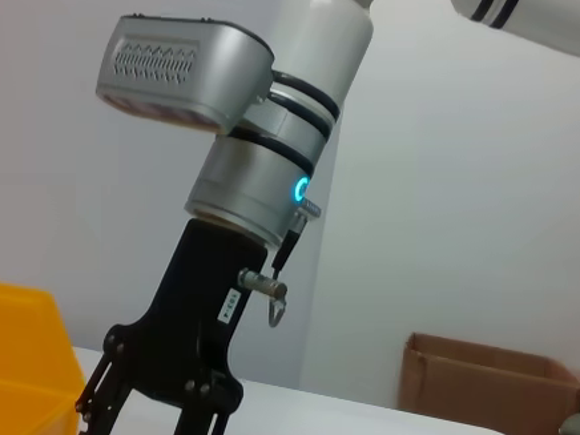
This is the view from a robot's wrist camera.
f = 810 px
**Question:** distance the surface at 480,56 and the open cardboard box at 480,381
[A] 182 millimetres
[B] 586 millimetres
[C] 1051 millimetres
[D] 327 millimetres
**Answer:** C

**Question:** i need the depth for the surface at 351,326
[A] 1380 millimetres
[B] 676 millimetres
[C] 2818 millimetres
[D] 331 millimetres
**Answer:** C

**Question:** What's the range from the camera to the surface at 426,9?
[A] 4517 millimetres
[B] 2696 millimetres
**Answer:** B

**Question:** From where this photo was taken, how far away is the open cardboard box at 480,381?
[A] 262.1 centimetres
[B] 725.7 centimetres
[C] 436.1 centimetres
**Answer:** A

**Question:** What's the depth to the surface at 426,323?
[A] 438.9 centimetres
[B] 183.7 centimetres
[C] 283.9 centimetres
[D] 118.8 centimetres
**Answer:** C

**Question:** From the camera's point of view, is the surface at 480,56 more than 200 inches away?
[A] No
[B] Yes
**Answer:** A

